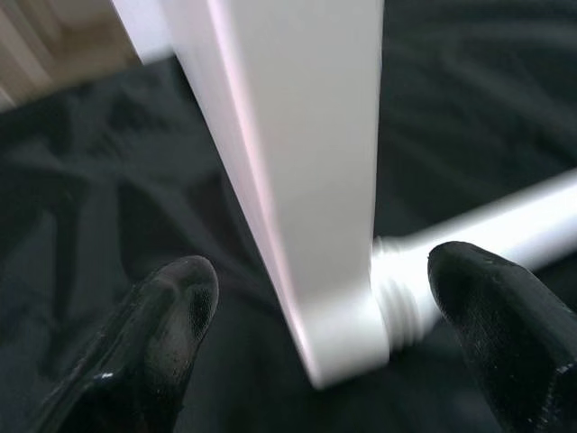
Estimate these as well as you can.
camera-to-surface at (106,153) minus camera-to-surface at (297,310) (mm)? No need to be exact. about 214 mm
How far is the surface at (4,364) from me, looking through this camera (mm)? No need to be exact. about 206 mm
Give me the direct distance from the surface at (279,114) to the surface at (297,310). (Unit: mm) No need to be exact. about 77 mm
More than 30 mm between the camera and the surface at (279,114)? yes
